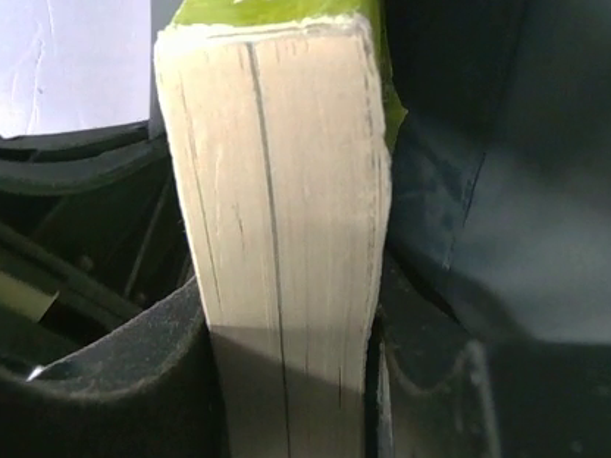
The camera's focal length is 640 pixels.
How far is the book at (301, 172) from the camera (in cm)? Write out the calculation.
Actual span ~ 2.5 cm
Edge pixels: (178, 186), (388, 163)
Span in the image = sqrt((388 - 178)**2 + (186 - 163)**2) = 211 px
Depth = focal length * actual span / span in the image = 640 * 2.5 / 211 = 7.6 cm
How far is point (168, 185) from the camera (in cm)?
21.9
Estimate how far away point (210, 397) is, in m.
0.098
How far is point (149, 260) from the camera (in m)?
0.217
